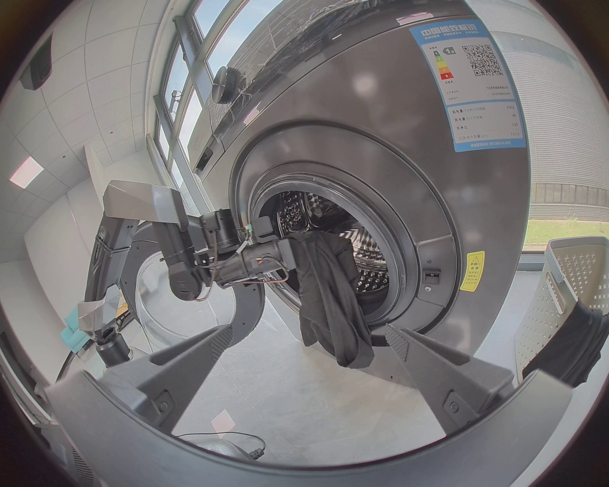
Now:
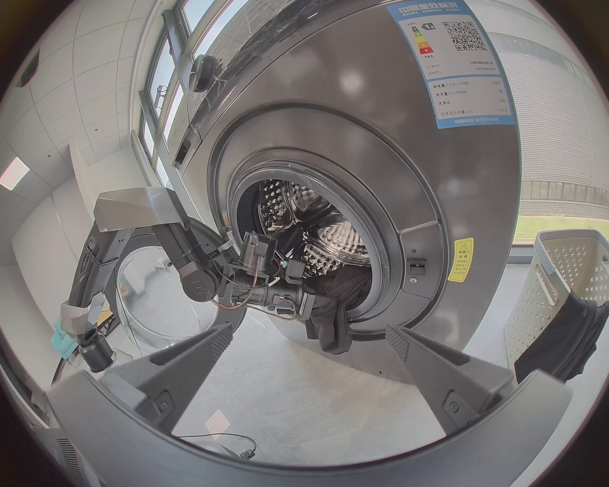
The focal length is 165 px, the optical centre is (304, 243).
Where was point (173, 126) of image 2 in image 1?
[193, 134]
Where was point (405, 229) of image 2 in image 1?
[422, 241]
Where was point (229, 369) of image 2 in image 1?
[242, 369]
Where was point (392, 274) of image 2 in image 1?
[407, 281]
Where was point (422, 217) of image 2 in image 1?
[437, 230]
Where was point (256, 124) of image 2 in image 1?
[280, 138]
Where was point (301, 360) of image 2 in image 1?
[313, 363]
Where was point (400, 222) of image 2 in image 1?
[417, 235]
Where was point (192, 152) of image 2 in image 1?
[214, 161]
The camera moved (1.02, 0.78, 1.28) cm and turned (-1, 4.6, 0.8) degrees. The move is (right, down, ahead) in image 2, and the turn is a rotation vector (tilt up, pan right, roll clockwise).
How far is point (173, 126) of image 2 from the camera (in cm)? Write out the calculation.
In image 1: (193, 134)
Lens distortion: too large to triangulate
Depth by eye ≈ 26.5 cm
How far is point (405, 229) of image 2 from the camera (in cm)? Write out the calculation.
In image 1: (422, 241)
Lens distortion: too large to triangulate
Depth by eye ≈ 15.3 cm
